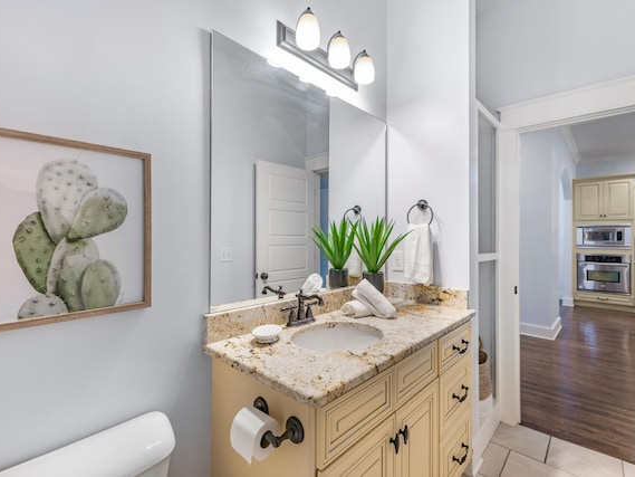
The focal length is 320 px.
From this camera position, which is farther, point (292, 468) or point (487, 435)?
point (487, 435)

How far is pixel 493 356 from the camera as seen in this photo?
2.33 m

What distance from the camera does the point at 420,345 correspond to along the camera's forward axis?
1.20 metres

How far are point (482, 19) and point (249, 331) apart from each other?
9.11 feet

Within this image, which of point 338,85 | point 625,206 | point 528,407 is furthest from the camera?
point 625,206

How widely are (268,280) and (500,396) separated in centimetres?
200

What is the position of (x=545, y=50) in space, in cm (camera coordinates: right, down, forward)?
(153, -126, 213)

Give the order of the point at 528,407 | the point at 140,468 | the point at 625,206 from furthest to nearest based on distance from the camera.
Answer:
the point at 625,206 → the point at 528,407 → the point at 140,468

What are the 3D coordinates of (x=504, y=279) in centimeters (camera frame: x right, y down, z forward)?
(136, 30, 231)

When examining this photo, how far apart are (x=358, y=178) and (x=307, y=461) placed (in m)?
1.47

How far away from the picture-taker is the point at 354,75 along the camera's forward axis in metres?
1.74

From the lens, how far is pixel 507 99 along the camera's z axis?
2.28 meters

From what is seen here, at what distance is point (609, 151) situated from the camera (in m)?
5.40

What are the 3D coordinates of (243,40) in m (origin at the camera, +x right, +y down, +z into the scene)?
(-0.30, -0.80, 1.30)

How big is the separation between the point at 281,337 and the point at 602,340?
4703mm

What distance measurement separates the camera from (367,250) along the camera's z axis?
1.85m

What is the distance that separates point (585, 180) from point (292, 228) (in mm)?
6688

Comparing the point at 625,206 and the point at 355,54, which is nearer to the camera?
the point at 355,54

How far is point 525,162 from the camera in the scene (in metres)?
4.21

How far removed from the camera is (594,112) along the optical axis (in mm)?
1925

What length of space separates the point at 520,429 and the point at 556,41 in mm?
2620

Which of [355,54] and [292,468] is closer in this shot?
[292,468]

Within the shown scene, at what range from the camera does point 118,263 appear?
0.98m
